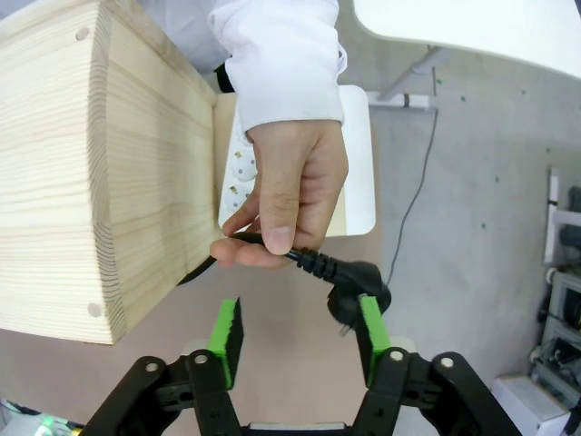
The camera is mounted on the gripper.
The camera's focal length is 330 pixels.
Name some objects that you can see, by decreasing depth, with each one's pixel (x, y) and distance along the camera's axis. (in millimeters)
1. gray metal shelf: [555, 328], 1300 mm
2. white cardboard box: [534, 411], 1134 mm
3. white power strip: [241, 173], 381 mm
4. wooden box: [113, 147], 157 mm

